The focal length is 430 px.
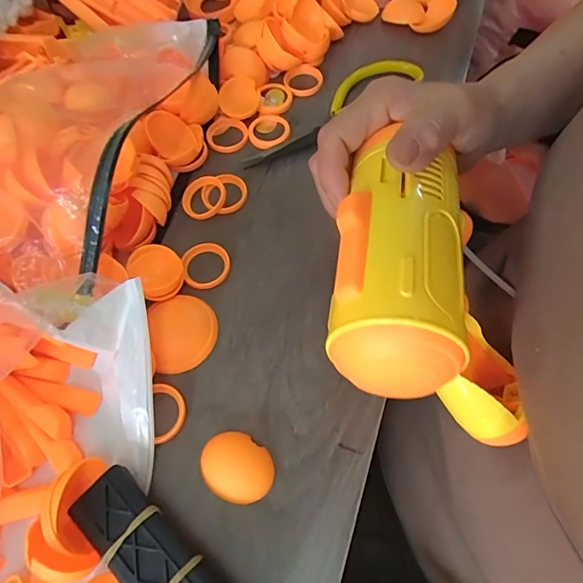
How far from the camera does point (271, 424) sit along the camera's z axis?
0.835 ft

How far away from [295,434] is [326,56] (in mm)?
330

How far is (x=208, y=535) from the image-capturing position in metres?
0.23

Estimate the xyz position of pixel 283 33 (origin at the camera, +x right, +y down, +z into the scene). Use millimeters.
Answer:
(-7, -225, 373)

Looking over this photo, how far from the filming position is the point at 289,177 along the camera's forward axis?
0.34 metres

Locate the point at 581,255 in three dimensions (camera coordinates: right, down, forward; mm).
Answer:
(118, -15, 174)

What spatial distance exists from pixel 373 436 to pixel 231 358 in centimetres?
9.9

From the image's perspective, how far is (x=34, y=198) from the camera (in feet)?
0.87

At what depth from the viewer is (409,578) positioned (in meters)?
0.30

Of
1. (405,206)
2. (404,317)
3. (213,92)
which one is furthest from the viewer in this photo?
(213,92)

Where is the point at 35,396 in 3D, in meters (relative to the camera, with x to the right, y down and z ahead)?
(-0.153, 0.063, 0.255)

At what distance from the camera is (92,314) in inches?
9.36

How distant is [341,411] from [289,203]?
6.25 inches

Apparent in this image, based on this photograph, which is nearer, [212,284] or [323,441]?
[323,441]

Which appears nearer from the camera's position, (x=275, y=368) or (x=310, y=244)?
(x=275, y=368)

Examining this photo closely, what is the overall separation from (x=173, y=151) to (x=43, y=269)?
14.6 centimetres

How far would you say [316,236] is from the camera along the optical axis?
1.021 feet

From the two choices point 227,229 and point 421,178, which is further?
point 227,229

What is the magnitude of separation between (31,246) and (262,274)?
0.14 meters

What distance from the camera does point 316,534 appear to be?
22.7 centimetres

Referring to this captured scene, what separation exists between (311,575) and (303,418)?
0.257 ft

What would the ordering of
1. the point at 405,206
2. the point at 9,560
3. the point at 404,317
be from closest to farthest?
the point at 404,317
the point at 405,206
the point at 9,560

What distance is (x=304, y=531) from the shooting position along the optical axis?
0.749 ft
